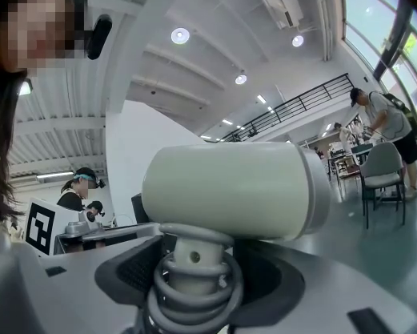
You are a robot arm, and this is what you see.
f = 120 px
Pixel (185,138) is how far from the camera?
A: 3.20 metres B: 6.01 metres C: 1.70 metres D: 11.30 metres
A: 3.20 metres
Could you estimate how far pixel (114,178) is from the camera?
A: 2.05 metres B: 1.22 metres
B: 1.22 metres
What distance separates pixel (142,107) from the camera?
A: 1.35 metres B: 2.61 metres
B: 2.61 metres
